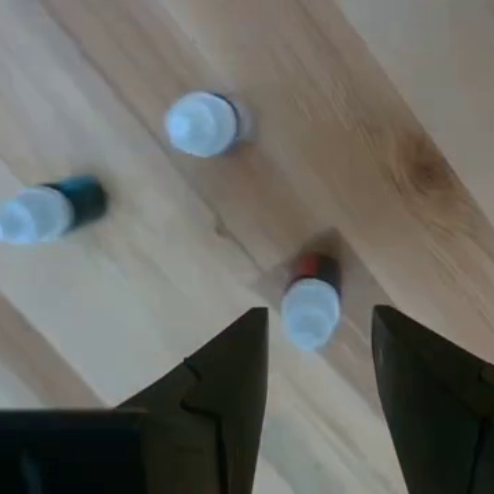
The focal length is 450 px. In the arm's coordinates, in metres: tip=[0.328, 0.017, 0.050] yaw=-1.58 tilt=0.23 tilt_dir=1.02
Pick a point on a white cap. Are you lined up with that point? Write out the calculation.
White cap: at (312, 297)
Spot straight below the gripper: (333, 299)
Offset right in the image ~ -0.006 m
Offset up in the image ~ 0.001 m
Image right, in the arm's axes = (cos(yaw), sin(yaw)) = (cos(-1.58), sin(-1.58)) = (-0.009, -1.000)
Image up, in the arm's axes = (-sin(yaw), cos(yaw)) = (1.000, -0.009)
Move = offset right * image right + offset up * image up = -0.006 * (-0.009, -1.000) + 0.001 * (1.000, -0.009) = (0.001, 0.006) m
Target = tip + move = (0.328, 0.017) + (0.001, 0.006) = (0.329, 0.023) m
Distance to move = sqrt(0.001**2 + 0.006**2) = 0.006 m
Lined up (within 0.02 m)? 0.006 < 0.02, so yes
